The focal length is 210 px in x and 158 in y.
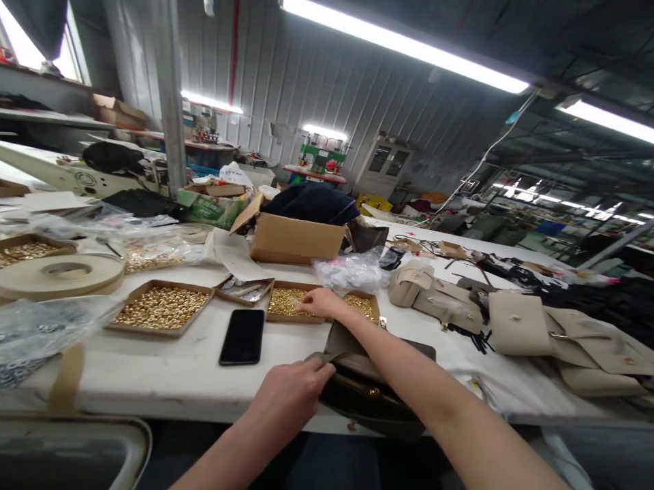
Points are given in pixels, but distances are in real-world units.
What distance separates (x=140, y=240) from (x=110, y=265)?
0.613ft

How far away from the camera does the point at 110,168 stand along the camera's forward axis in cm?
89.3

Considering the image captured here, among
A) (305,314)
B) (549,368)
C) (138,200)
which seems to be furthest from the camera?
(138,200)

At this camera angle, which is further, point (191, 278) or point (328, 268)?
point (328, 268)

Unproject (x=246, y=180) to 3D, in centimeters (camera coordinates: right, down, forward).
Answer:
(-48.8, -51.5, 130.2)

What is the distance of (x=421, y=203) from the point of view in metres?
5.412

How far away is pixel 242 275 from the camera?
64.2 cm

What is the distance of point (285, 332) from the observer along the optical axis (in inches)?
21.83

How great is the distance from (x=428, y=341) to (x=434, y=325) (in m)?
0.082

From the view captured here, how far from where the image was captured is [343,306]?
47.2 cm

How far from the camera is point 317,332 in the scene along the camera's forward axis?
0.580 metres

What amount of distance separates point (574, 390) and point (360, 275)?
72.0 centimetres

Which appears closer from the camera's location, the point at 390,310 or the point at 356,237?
the point at 390,310

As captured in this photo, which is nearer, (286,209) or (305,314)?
(305,314)

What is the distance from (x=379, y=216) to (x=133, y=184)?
1.648 metres

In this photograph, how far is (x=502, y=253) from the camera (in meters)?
1.907

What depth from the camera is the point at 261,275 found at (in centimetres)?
69.9

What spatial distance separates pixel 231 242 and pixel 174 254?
18.9cm

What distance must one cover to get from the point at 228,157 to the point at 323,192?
5.310m

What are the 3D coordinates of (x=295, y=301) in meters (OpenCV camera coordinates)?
(-0.096, 0.229, 0.648)

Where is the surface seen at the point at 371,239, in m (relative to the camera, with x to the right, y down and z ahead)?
(0.183, -0.027, 0.873)

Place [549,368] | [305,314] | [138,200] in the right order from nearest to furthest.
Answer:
[305,314] → [549,368] → [138,200]

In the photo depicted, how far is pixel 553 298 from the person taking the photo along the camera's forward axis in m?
0.977
